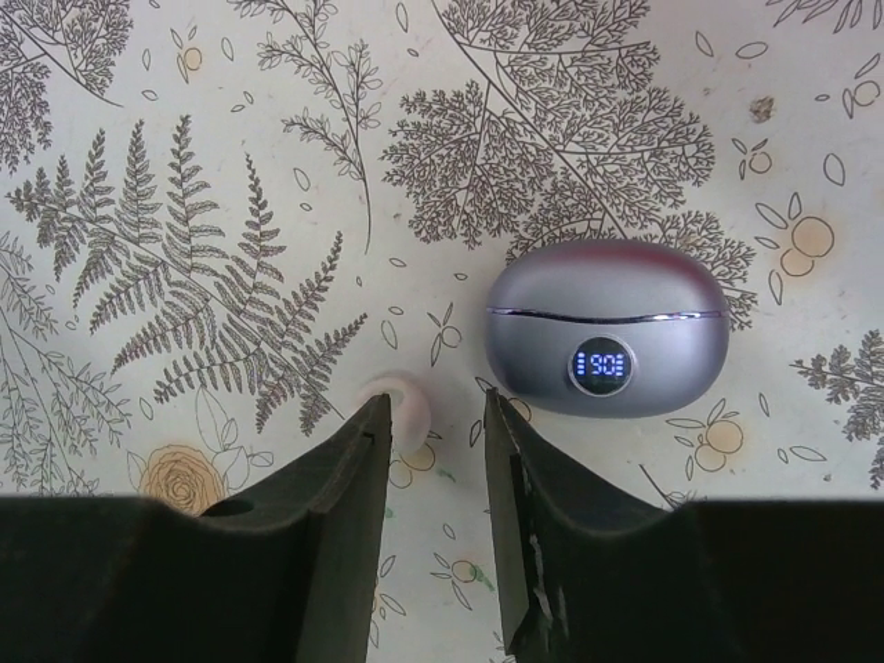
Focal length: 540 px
How wide is the charging case, so I know how far to open the claw? Give it in centimeters.
Answer: Maybe 6.0 cm.
